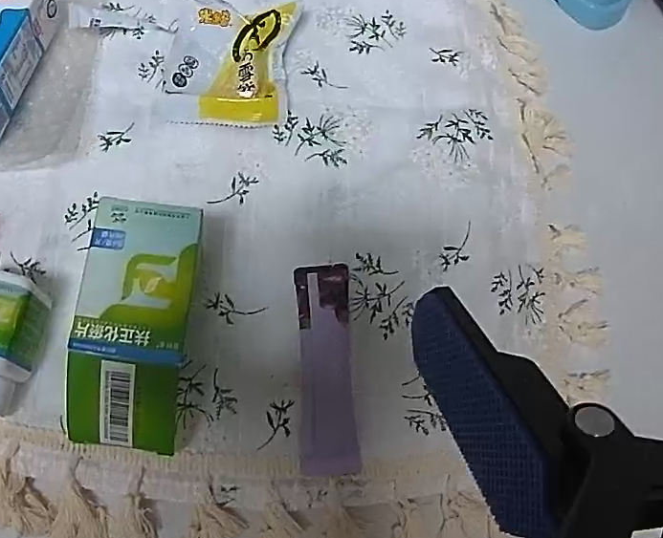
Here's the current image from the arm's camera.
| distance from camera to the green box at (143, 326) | 23.3 cm. |
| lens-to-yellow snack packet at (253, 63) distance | 33.1 cm. |
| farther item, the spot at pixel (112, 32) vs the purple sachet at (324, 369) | The spot at pixel (112, 32). |
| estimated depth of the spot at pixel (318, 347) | 28.5 cm. |
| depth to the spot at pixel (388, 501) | 26.6 cm. |
